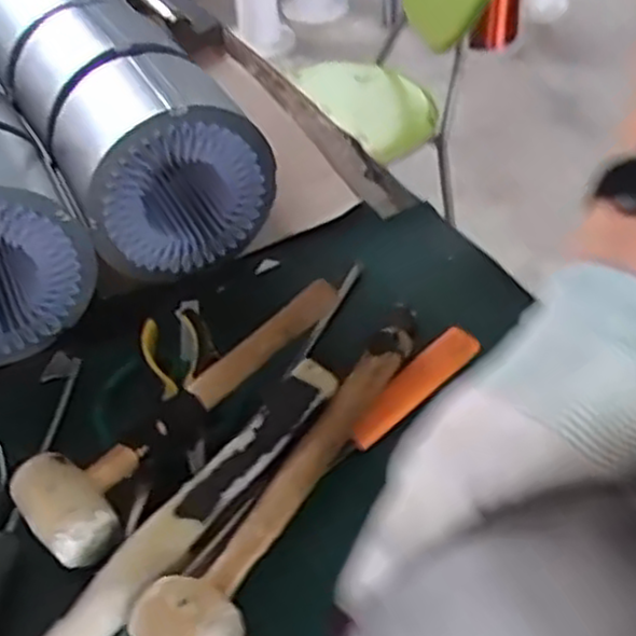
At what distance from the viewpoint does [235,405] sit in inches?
22.72

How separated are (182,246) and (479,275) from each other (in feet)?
0.827

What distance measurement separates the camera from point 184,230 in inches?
26.69

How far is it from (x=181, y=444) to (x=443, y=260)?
10.96 inches

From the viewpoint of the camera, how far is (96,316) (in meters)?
0.683

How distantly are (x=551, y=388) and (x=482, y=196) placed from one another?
1.939m

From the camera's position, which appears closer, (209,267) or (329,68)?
(209,267)

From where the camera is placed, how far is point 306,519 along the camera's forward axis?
509mm

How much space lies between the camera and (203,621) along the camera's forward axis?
440 mm

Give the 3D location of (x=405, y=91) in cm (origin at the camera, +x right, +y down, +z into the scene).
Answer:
(18.4, -47.6, 171.2)

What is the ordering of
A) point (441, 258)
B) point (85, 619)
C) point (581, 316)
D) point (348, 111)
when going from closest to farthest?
point (581, 316), point (85, 619), point (441, 258), point (348, 111)

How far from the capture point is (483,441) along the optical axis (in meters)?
0.282

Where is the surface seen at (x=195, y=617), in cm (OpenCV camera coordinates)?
(-6.6, 16.1, 44.1)

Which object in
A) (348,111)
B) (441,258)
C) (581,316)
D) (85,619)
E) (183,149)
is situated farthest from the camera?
(348,111)

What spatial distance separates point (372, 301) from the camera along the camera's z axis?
26.45 inches

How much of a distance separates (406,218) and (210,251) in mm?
174

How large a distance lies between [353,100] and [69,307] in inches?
43.63

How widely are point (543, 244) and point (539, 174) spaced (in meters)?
0.206

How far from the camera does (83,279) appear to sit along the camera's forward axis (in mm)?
649

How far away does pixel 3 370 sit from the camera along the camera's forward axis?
2.196 ft

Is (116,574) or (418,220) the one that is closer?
(116,574)

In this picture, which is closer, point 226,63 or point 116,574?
point 116,574

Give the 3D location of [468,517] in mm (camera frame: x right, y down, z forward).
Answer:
(50, 67, 274)
